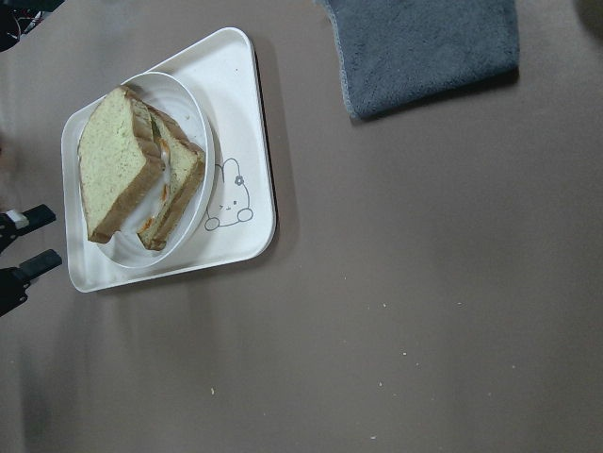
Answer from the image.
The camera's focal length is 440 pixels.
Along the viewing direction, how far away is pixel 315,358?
Roughly 35.6 centimeters.
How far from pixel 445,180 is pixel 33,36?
Roughly 64.0 centimeters.
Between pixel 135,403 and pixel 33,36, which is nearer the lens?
Pixel 135,403.
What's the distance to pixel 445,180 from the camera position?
Roughly 30.8 centimeters.
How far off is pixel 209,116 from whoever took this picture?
Roughly 43.2 centimeters.
